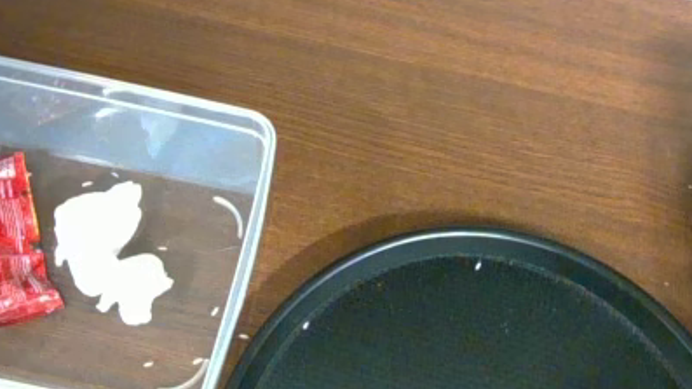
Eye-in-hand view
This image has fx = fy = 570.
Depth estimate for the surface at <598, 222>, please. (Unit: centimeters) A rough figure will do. That's 45 cm.
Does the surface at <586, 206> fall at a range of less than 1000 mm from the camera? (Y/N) Y
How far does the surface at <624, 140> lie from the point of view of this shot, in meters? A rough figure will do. Close to 0.49 m.
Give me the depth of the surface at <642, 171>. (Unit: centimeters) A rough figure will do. Roughly 47 cm from the viewpoint.
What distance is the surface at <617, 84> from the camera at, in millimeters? 512 mm from the camera.
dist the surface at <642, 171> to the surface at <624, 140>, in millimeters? About 31 mm.
